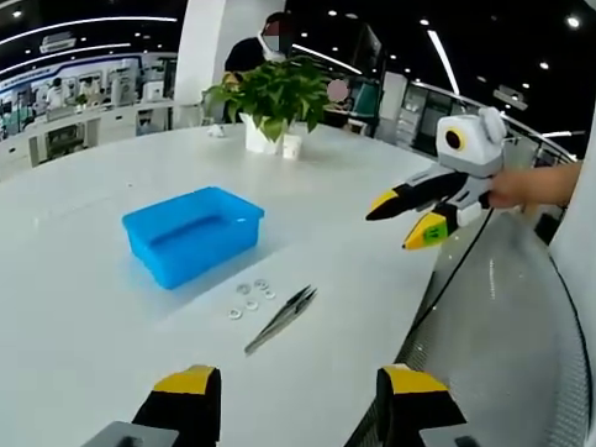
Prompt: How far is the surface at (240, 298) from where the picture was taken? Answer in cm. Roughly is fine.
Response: 28 cm

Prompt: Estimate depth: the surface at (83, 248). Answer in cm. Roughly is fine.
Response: 29 cm

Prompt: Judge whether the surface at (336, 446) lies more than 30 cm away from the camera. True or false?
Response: false

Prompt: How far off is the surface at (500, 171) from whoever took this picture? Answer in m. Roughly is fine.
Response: 0.24 m

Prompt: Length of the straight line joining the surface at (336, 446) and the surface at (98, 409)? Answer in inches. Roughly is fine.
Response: 8 in

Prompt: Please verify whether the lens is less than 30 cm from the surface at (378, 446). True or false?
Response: true

